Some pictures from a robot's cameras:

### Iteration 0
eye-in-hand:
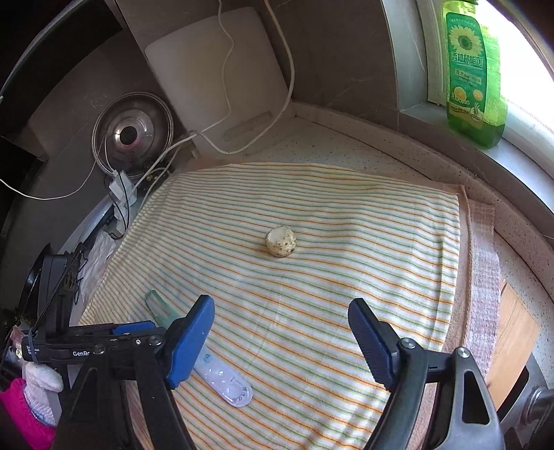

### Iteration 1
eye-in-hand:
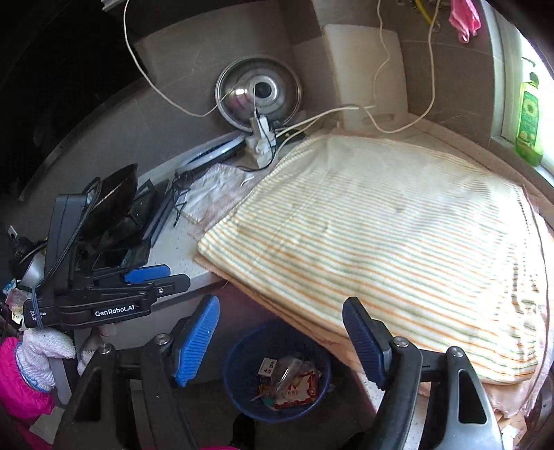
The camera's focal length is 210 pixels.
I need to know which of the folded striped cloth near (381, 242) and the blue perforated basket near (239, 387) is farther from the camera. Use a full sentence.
Comparing how far the folded striped cloth near (381, 242) and the blue perforated basket near (239, 387) are from the camera, the farther is the blue perforated basket.
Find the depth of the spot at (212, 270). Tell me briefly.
The spot at (212, 270) sits 306 mm from the camera.
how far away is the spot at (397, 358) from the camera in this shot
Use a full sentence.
From where the picture was taken, the spot at (397, 358) is about 59 mm away.
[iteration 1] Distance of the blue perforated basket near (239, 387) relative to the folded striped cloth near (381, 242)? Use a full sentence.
A straight line from the folded striped cloth near (381, 242) to the blue perforated basket near (239, 387) would be 437 mm long.
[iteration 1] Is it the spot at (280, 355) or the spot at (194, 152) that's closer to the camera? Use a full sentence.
Of the spot at (280, 355) and the spot at (194, 152), the one in front from the camera's view is the spot at (280, 355).
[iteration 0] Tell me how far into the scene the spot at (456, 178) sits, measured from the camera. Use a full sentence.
The distance from the camera to the spot at (456, 178) is 202 mm.
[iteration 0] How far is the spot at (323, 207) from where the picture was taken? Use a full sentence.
Seen from the camera, the spot at (323, 207) lies at a depth of 252 mm.
